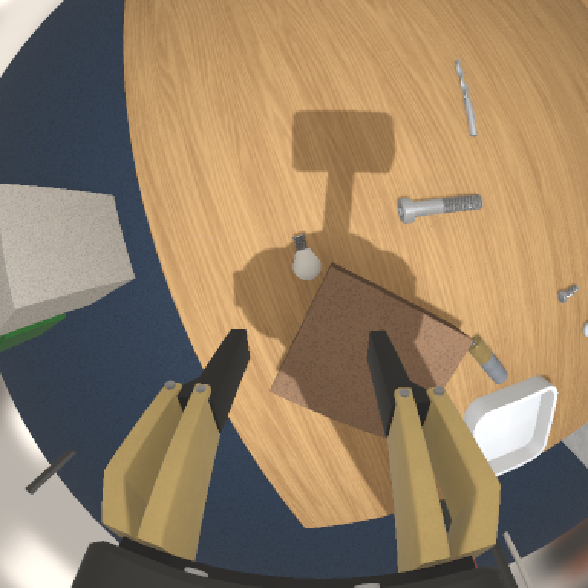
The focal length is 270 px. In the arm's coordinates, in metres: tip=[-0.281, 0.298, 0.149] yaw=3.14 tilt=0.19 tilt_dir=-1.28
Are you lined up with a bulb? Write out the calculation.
Bulb: at (305, 261)
Spot straight below the gripper: (317, 312)
Gap right in the image: about -0.013 m
Gap up in the image: about 0.042 m
Image right, in the arm's axes = (cos(yaw), sin(yaw)) = (cos(3.14), sin(3.14)) = (-1.000, 0.002)
Image up, in the arm's axes = (-sin(yaw), cos(yaw)) = (-0.002, -1.000)
Move = gap right * image right + gap up * image up = -0.013 * (-1.000, 0.002) + 0.042 * (-0.002, -1.000) = (0.013, -0.042) m
Target = tip + move = (-0.281, 0.298) + (0.013, -0.042) = (-0.268, 0.256) m
Length of the move = sqrt(0.013^2 + (-0.042)^2) = 0.044 m
Lined up (within 0.02 m)? 0.044 >= 0.02, so no
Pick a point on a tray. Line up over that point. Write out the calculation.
Tray: at (513, 426)
Spot straight below the gripper: (317, 312)
Gap right in the image: about 0.279 m
Gap up in the image: about -0.184 m
Image right, in the arm's axes = (cos(yaw), sin(yaw)) = (cos(3.14), sin(3.14)) = (-1.000, 0.002)
Image up, in the arm's axes = (-sin(yaw), cos(yaw)) = (-0.002, -1.000)
Move = gap right * image right + gap up * image up = 0.279 * (-1.000, 0.002) + (-0.184) * (-0.002, -1.000) = (-0.279, 0.185) m
Target = tip + move = (-0.281, 0.298) + (-0.279, 0.185) = (-0.560, 0.483) m
Length of the move = sqrt((-0.279)^2 + 0.185^2) = 0.335 m
Lined up to begin with (within 0.02 m)? 0.335 >= 0.02, so no
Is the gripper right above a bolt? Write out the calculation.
Bolt: at (437, 205)
Spot straight below the gripper: (317, 312)
Gap right in the image: about 0.111 m
Gap up in the image: about 0.097 m
Image right, in the arm's axes = (cos(yaw), sin(yaw)) = (cos(3.14), sin(3.14)) = (-1.000, 0.002)
Image up, in the arm's axes = (-sin(yaw), cos(yaw)) = (-0.002, -1.000)
Move = gap right * image right + gap up * image up = 0.111 * (-1.000, 0.002) + 0.097 * (-0.002, -1.000) = (-0.111, -0.097) m
Target = tip + move = (-0.281, 0.298) + (-0.111, -0.097) = (-0.392, 0.201) m
Length of the move = sqrt((-0.111)^2 + (-0.097)^2) = 0.147 m
Lined up (within 0.02 m)? 0.147 >= 0.02, so no
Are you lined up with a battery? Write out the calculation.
Battery: at (487, 360)
Spot straight below the gripper: (317, 312)
Gap right in the image: about 0.187 m
Gap up in the image: about -0.062 m
Image right, in the arm's axes = (cos(yaw), sin(yaw)) = (cos(3.14), sin(3.14)) = (-1.000, 0.002)
Image up, in the arm's axes = (-sin(yaw), cos(yaw)) = (-0.002, -1.000)
Move = gap right * image right + gap up * image up = 0.187 * (-1.000, 0.002) + (-0.062) * (-0.002, -1.000) = (-0.187, 0.062) m
Target = tip + move = (-0.281, 0.298) + (-0.187, 0.062) = (-0.468, 0.360) m
Length of the move = sqrt((-0.187)^2 + 0.062^2) = 0.197 m
Lined up (within 0.02 m)? 0.197 >= 0.02, so no
